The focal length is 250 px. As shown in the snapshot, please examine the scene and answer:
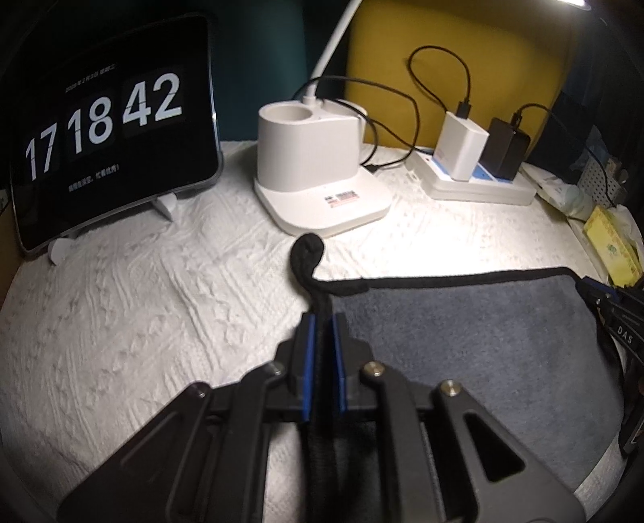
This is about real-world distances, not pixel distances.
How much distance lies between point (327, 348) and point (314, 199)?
0.120m

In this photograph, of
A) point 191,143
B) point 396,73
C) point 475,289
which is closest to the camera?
point 475,289

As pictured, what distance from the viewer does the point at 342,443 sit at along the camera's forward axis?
3.26 inches

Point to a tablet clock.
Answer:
(109,129)

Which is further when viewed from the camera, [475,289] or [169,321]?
[475,289]

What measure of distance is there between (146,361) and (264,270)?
94mm

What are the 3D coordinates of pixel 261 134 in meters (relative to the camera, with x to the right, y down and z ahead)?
(-0.045, -0.095, 0.166)

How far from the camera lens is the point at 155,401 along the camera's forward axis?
0.092 meters

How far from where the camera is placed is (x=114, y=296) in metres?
0.126

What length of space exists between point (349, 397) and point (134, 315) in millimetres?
140

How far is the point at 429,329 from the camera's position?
0.129 meters

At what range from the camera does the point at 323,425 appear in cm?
8.7

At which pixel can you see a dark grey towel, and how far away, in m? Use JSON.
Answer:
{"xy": [475, 346], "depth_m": 0.121}

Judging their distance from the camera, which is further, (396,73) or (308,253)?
(396,73)

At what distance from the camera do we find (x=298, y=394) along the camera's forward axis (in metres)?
0.067

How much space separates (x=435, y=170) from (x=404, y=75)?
0.375 ft

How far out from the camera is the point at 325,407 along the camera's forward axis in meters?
0.092

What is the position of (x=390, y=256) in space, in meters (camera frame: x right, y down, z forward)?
(0.050, -0.003, 0.171)

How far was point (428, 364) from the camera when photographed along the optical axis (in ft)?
0.374
